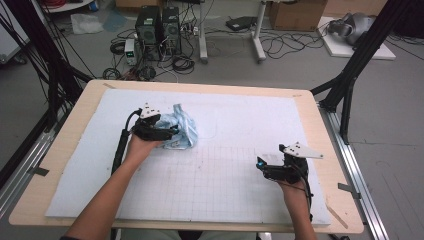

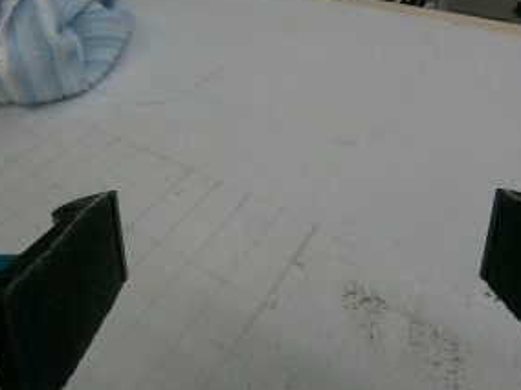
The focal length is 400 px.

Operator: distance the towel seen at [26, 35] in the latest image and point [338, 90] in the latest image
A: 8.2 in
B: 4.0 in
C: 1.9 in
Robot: A: 8.2 in
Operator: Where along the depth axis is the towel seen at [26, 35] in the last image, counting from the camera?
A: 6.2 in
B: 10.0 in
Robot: B: 10.0 in
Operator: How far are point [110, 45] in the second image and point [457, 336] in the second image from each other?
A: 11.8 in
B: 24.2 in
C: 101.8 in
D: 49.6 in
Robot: A: 11.8 in
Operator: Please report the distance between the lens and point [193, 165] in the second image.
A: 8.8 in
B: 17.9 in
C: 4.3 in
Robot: A: 8.8 in
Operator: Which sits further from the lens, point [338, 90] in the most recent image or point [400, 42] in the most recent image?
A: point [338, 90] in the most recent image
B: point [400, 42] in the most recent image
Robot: B: point [400, 42] in the most recent image
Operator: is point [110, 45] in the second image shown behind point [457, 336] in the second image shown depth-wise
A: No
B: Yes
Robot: B: Yes
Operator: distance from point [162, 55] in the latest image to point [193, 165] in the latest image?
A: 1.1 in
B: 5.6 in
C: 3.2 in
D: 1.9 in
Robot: B: 5.6 in
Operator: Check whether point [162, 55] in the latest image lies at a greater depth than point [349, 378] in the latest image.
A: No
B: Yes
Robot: B: Yes
